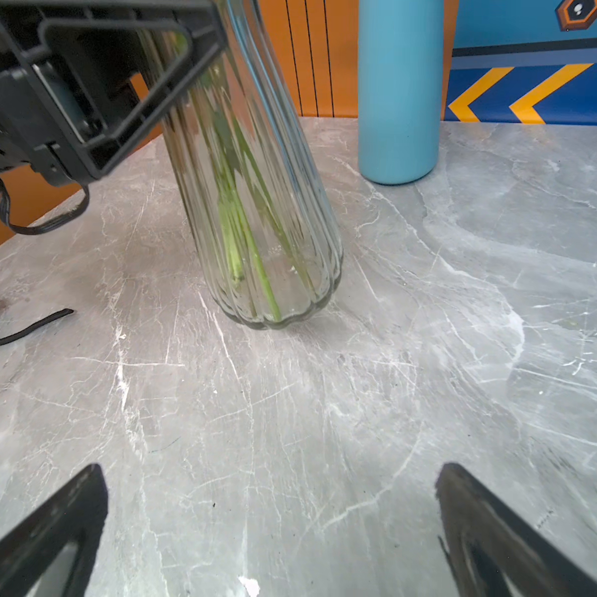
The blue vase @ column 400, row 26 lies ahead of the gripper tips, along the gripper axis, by 32.9 centimeters.
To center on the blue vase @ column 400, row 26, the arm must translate right.
